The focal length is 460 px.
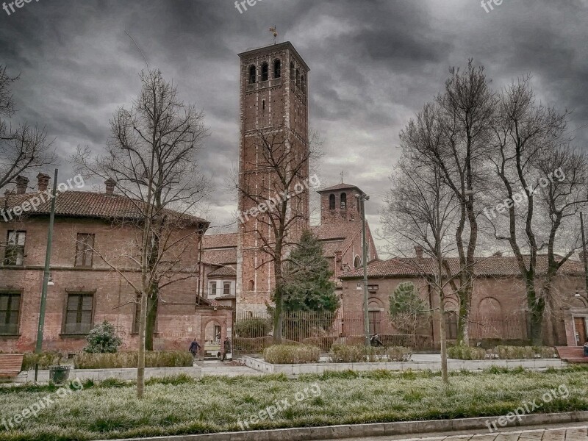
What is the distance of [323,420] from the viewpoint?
8.14 meters

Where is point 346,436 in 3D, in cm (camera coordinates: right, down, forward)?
(90, 371, 791)

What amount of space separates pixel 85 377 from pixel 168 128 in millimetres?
9004

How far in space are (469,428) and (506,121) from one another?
20451mm

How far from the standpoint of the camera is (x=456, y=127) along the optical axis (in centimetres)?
2483

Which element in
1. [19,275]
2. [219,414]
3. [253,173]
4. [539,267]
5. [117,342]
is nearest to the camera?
[219,414]

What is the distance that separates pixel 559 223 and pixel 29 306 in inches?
1146

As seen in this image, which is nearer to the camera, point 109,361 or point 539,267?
point 109,361

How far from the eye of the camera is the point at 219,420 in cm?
815

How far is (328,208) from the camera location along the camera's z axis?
6869 centimetres

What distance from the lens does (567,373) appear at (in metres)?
15.5

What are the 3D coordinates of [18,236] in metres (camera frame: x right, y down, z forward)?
(-15.69, 0.90, 26.22)

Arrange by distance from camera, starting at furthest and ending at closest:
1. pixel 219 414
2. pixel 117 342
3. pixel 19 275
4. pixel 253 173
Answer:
1. pixel 253 173
2. pixel 19 275
3. pixel 117 342
4. pixel 219 414

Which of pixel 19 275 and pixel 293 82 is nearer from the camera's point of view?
pixel 19 275

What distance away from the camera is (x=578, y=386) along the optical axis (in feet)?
40.5

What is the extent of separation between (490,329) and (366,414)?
28280 millimetres

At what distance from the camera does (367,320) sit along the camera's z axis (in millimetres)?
21953

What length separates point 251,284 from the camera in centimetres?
4769

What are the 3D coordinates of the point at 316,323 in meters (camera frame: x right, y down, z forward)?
(1.38, 6.30, 28.27)

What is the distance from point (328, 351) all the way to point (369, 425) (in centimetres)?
1877

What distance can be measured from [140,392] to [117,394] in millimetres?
989

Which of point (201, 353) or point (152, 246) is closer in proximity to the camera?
point (152, 246)

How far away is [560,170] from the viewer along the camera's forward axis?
950 inches
